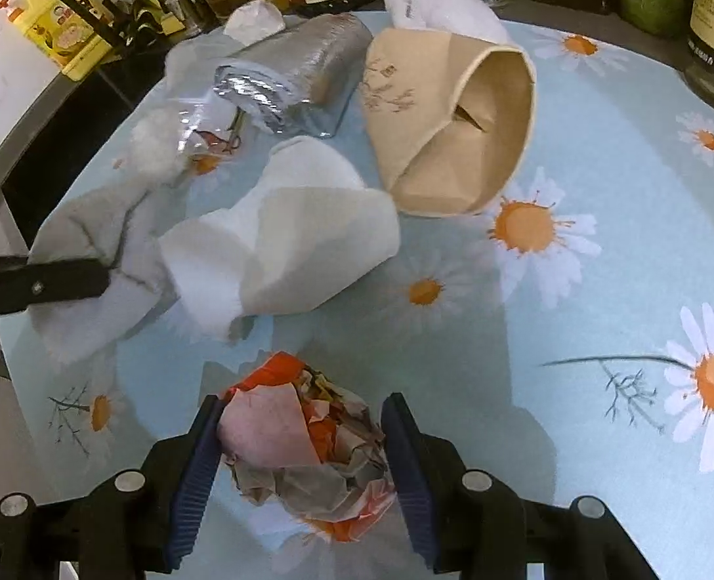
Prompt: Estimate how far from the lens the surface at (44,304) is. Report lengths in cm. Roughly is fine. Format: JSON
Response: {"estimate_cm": 14}

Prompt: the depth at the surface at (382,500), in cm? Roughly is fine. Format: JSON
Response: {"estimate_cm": 11}

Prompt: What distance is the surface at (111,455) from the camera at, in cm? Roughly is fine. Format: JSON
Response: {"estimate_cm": 17}

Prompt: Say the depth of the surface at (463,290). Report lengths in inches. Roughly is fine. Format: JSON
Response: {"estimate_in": 6}

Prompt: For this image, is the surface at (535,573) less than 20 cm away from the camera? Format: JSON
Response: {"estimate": true}

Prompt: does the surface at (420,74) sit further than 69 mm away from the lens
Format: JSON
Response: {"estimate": true}

